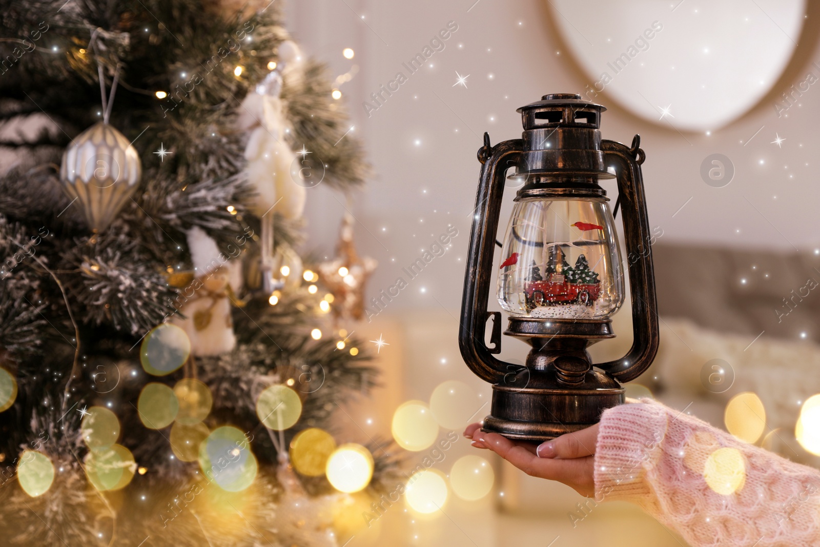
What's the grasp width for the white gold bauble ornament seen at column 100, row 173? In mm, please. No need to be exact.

Close to 65 mm.

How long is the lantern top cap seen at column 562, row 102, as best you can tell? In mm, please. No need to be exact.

I'd guess 60 mm.

